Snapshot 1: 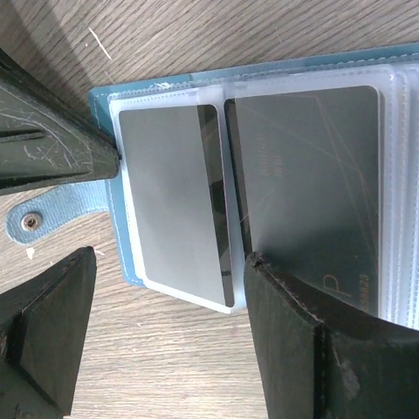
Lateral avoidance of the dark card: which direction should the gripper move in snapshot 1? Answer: left
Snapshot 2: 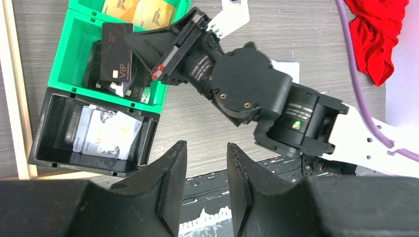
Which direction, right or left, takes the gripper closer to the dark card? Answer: left
